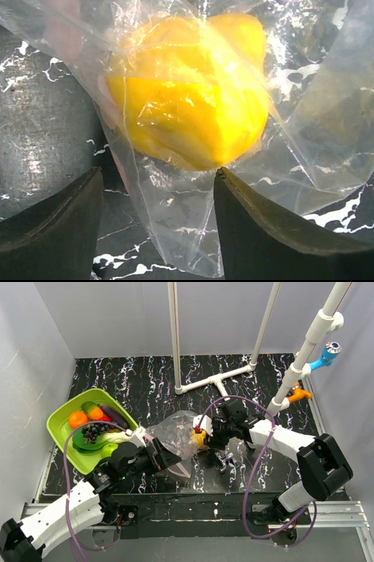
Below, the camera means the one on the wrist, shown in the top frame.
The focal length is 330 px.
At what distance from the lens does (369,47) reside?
215 mm

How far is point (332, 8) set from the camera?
0.667ft

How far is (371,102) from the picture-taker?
22.4 centimetres

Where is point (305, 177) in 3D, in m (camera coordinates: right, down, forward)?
(0.077, 0.024, 0.224)

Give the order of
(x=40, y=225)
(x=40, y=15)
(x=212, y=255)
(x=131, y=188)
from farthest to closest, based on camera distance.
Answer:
(x=212, y=255) > (x=131, y=188) > (x=40, y=15) > (x=40, y=225)

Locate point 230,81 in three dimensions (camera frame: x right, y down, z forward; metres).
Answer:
(0.018, -0.024, 0.137)

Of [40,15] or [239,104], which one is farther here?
[40,15]

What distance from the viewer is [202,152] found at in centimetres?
14.2

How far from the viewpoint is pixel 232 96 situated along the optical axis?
0.447 feet

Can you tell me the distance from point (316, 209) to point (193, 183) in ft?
0.304

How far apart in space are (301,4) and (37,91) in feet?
0.523

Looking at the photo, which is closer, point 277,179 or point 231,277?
point 231,277

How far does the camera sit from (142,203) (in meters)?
0.201

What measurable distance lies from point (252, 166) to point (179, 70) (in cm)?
10.3

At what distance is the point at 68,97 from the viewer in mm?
180

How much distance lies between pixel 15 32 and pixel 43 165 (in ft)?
0.243

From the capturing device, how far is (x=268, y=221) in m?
0.088

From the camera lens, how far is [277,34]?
199mm

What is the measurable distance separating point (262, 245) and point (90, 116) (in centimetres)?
13.3

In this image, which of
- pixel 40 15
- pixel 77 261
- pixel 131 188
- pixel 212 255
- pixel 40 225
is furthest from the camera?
pixel 212 255

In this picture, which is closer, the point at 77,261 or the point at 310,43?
the point at 77,261

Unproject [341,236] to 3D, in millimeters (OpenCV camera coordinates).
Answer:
(36, 22, 81)

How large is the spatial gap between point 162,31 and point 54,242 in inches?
3.79
